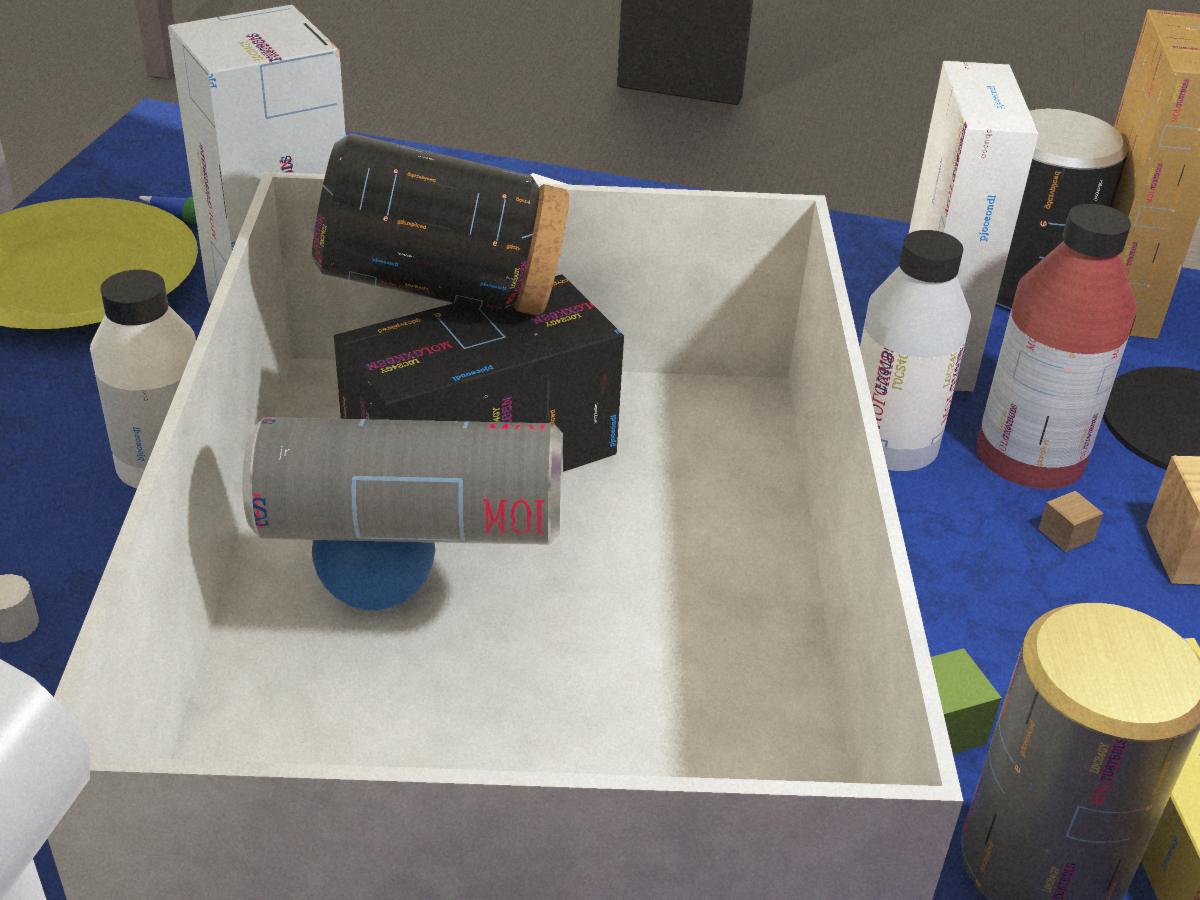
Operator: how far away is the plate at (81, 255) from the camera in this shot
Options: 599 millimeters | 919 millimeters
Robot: 919 millimeters
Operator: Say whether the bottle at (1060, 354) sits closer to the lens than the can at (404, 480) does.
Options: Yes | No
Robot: No
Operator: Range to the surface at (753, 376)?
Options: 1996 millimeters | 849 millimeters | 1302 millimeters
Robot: 849 millimeters
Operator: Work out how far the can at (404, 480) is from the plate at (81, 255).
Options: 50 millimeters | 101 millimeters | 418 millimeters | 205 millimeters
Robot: 418 millimeters
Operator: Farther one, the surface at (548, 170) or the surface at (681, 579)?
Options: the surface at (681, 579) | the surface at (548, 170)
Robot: the surface at (548, 170)
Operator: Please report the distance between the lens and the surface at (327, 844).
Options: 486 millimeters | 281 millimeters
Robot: 486 millimeters
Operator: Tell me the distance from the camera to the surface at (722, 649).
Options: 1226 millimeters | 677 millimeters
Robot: 677 millimeters
